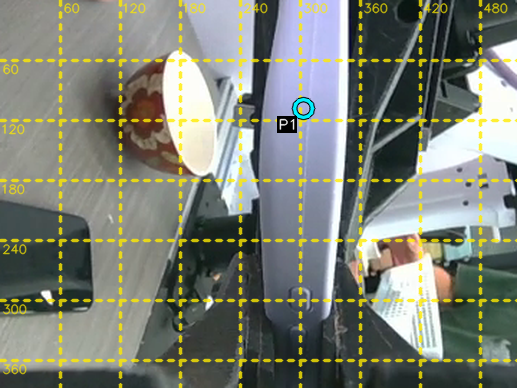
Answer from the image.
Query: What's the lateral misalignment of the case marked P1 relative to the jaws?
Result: Right 3 mm.
